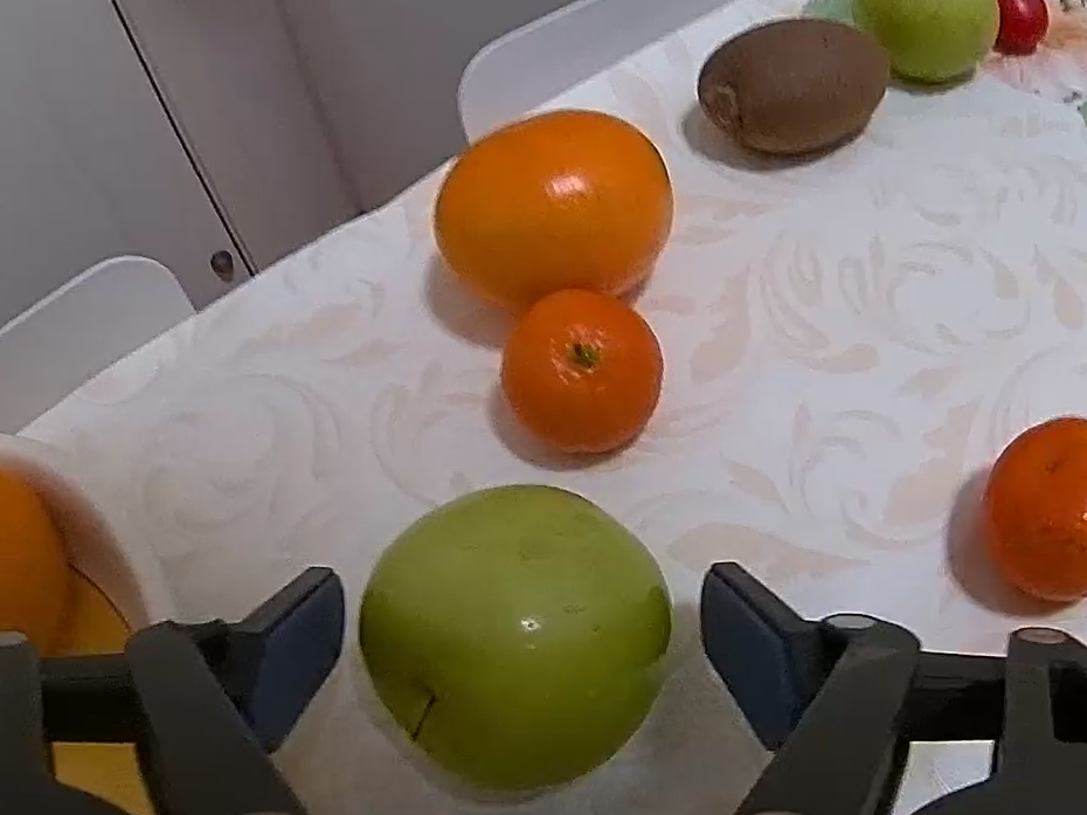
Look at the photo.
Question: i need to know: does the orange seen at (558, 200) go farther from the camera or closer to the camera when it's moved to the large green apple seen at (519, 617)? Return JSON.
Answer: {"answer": "closer"}

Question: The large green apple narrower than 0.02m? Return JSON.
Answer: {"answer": false}

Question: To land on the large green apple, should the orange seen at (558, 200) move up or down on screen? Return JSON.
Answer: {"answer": "down"}

